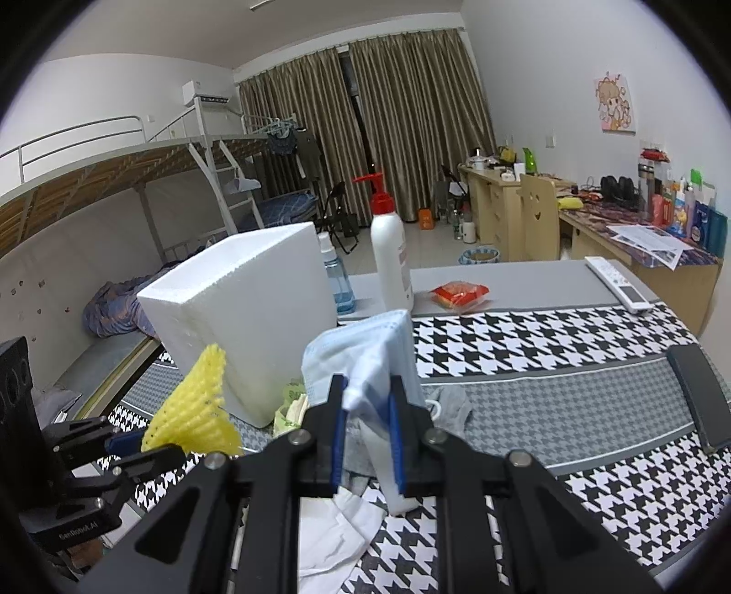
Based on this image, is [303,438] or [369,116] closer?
[303,438]

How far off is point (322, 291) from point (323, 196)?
3.770 meters

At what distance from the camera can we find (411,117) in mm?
2967

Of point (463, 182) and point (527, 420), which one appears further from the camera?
point (463, 182)

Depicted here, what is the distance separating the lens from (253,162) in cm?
352.5

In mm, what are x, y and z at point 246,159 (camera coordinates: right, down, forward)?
(-1751, -2220, 3406)

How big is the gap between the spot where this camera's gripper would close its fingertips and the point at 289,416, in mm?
138

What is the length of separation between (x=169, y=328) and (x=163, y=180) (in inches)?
117.11

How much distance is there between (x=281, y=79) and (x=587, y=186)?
3.957 meters

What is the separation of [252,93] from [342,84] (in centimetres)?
139.7

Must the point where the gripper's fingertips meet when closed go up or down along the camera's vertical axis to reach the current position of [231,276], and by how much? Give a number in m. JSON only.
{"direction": "up", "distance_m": 0.065}

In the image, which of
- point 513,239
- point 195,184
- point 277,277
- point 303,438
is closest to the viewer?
point 303,438

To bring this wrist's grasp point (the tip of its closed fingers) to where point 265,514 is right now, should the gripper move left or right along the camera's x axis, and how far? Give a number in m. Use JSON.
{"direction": "left", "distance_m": 0.024}

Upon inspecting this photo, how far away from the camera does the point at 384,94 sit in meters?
2.820

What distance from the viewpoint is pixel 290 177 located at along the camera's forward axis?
3.616m

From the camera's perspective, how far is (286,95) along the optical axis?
2.945 m

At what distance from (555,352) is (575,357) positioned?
27 millimetres

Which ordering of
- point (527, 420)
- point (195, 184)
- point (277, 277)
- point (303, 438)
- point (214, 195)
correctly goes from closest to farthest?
1. point (303, 438)
2. point (527, 420)
3. point (277, 277)
4. point (195, 184)
5. point (214, 195)

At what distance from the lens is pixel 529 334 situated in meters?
0.307

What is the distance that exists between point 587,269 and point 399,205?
3485mm

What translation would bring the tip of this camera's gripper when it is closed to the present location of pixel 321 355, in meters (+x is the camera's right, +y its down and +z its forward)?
(-0.024, -0.014, 0.013)

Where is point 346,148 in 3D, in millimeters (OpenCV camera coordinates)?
(-267, -2190, 3323)

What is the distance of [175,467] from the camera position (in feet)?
0.403

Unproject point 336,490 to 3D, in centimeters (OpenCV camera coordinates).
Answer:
(-0.8, 5.0, 6.6)

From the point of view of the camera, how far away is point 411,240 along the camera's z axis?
3.026 meters

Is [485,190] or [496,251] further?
[485,190]

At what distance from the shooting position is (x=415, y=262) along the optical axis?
2.469 metres
